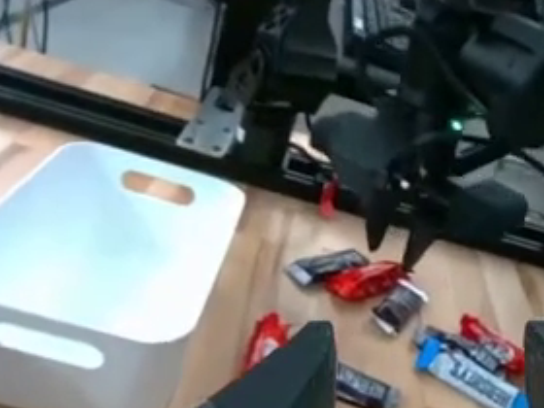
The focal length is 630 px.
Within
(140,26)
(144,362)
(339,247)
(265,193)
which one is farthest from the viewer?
(140,26)

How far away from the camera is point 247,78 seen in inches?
25.80

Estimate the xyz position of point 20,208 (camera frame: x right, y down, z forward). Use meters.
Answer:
(-0.160, 0.004, 0.439)

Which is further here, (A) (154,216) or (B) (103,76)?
(B) (103,76)

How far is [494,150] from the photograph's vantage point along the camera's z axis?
0.41m

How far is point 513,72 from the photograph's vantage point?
369mm

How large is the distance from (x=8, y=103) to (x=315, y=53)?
31.1cm

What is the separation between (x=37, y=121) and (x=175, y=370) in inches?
15.87

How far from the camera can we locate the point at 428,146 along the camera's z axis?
43.5cm

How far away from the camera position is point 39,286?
0.46m

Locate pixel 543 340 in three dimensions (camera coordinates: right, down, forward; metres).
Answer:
(0.041, 0.021, 0.090)

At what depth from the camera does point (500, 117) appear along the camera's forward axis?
1.242 feet

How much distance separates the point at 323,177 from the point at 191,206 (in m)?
0.22

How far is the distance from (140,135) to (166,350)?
381mm

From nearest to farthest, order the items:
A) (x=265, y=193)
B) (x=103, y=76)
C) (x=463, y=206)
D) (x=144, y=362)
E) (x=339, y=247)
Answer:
(x=144, y=362) < (x=463, y=206) < (x=339, y=247) < (x=265, y=193) < (x=103, y=76)

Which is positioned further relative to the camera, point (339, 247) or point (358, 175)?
point (339, 247)

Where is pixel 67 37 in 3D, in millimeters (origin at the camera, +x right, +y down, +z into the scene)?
(-955, -786, 3230)

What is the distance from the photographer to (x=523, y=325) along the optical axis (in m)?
0.57

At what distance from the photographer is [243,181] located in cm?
68.3

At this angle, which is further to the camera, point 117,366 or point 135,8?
point 135,8

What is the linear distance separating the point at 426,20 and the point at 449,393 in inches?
10.93

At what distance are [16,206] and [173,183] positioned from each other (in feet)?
0.41

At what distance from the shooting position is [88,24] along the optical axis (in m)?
3.47
